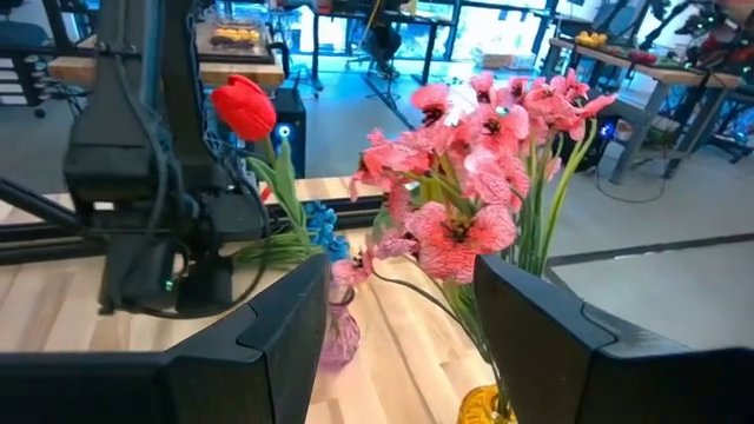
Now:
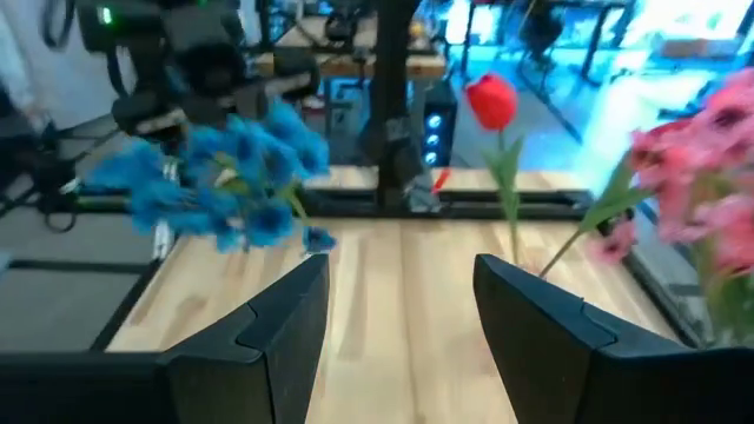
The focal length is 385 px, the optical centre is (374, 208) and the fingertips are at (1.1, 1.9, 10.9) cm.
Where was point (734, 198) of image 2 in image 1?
[433, 204]
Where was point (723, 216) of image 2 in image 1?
[424, 223]
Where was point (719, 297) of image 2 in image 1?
[458, 302]
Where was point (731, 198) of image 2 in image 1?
[431, 205]
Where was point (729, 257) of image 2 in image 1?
[431, 269]
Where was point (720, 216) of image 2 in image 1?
[421, 224]
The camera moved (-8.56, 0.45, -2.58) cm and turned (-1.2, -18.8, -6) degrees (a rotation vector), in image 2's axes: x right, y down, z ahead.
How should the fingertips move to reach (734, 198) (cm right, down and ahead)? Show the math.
Match in image 1: (433, 204)
Lens distortion: small
Without the rotation = (433, 204) rotated by (1.2, 18.8, 6) degrees = (575, 209)
Disparity in x = 575 − 734 = -159 px
Pixels from centre = 575 − 374 = 201 px
Depth = (focal length × move right − pixels from centre × move ahead) ÷ disparity = (385 × (-8.56) − 201 × (-2.58)) ÷ (-159) = (-3295.6 − (-518.58)) ÷ (-159) = -2777.02 ÷ (-159) = 17.5 cm
Right of the camera ≈ 16.6 cm
Down from the camera ≈ -0.4 cm
From the fingertips = (right, down, depth) − fingertips = (16.6, -0.4, 17.5) − (1.1, 1.9, 10.9) = (15.5, -2.3, 6.6) cm
Between the fingers? no
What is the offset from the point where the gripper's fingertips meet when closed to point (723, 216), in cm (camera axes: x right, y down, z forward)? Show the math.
Match in image 1: (424, 223)
Lens distortion: small
Without the rotation = (424, 223) rotated by (1.2, 18.8, 6) degrees = (561, 229)
Disparity in x = 561 − 723 = -162 px
Pixels from centre = 561 − 374 = 187 px
Depth = (focal length × move right − pixels from centre × move ahead) ÷ disparity = (385 × (-8.56) − 187 × (-2.58)) ÷ (-162) = (-3295.6 − (-482.46)) ÷ (-162) = -2813.14 ÷ (-162) = 17.4 cm
Right of the camera ≈ 16.0 cm
Down from the camera ≈ 0.4 cm
From the fingertips = (right, down, depth) − fingertips = (16.0, 0.4, 17.4) − (1.1, 1.9, 10.9) = (14.9, -1.5, 6.5) cm
Between the fingers? no
